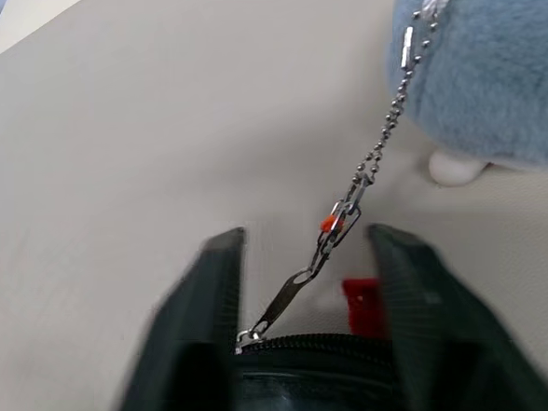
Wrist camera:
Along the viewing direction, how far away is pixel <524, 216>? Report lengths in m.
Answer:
0.105 meters
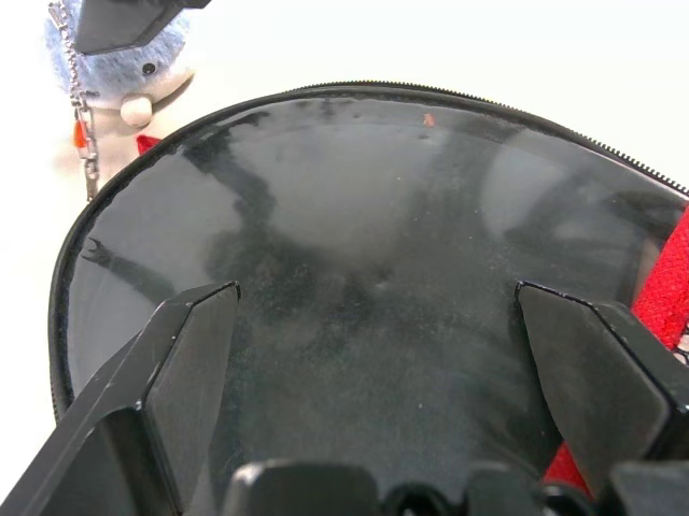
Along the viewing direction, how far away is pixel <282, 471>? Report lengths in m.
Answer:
0.057 meters
